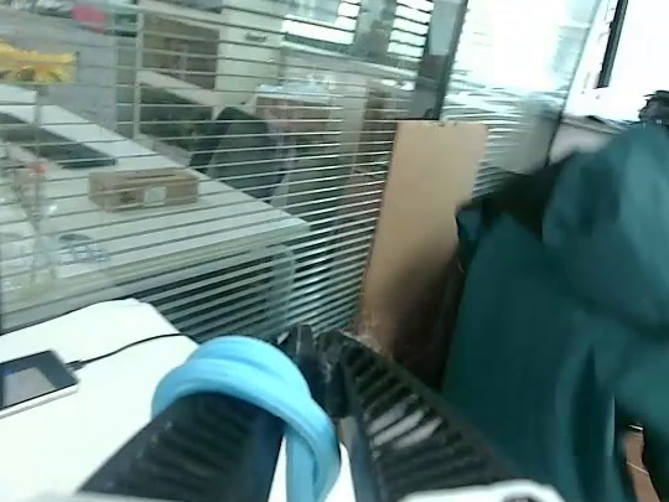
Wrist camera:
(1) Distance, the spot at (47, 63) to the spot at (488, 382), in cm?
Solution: 70.6
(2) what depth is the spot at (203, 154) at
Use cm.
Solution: 80.7
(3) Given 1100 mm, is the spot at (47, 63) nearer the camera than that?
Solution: yes
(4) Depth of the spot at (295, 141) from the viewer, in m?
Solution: 0.927
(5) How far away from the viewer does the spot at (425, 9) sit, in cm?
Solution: 103.8
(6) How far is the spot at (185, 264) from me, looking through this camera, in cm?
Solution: 86.6
